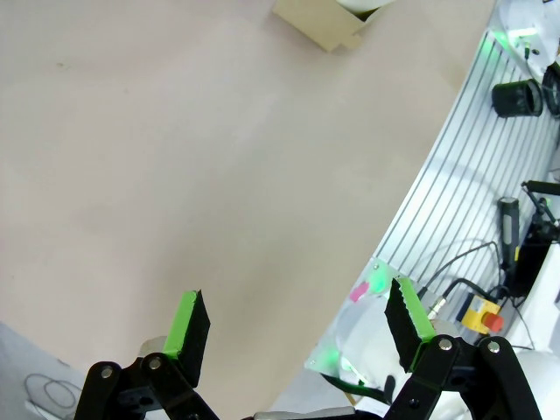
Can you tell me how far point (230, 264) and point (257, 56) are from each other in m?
0.230

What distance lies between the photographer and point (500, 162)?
58.9cm

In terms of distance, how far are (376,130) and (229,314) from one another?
277 mm

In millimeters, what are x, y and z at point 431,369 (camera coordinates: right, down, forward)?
(44, 45, 78)

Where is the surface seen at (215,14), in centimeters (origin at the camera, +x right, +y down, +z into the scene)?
(-7.0, -21.9, 29.5)

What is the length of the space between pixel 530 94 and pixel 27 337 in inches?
38.36

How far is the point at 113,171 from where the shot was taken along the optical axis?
0.984 ft

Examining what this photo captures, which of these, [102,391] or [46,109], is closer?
[102,391]

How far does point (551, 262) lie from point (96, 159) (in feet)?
2.937

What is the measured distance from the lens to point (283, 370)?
384 mm

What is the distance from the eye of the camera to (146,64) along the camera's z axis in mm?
289

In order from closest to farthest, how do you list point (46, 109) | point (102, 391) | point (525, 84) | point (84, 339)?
point (102, 391), point (46, 109), point (84, 339), point (525, 84)

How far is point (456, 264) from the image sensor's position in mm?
596

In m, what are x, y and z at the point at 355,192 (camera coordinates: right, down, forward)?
(0.089, -0.026, 0.364)

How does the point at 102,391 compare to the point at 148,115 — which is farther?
the point at 148,115

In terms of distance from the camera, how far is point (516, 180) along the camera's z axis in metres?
0.613

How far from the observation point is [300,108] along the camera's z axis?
0.333 meters

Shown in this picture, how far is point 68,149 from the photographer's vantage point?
0.931ft

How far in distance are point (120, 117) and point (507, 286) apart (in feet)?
2.782

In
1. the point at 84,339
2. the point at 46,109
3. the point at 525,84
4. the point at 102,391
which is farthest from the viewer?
the point at 525,84

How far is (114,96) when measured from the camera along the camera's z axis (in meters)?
0.287

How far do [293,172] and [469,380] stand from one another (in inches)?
11.17
